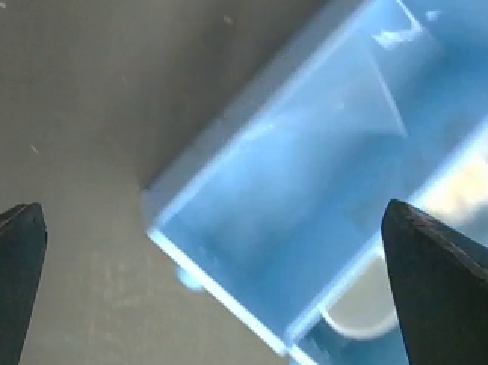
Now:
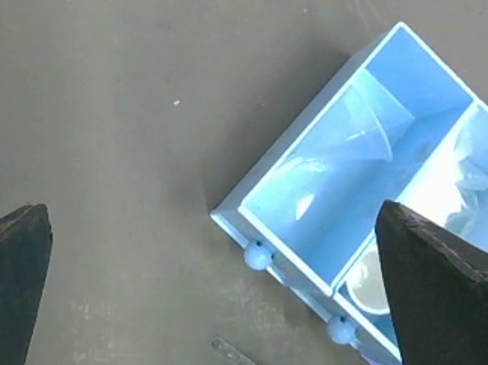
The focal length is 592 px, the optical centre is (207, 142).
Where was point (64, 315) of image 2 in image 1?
out of view
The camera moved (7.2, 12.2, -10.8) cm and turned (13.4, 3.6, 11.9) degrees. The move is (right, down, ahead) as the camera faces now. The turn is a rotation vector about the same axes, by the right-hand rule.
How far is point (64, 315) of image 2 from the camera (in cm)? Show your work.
Same point in image 1: out of view, so can't triangulate
Depth by eye ~ 37.4 cm
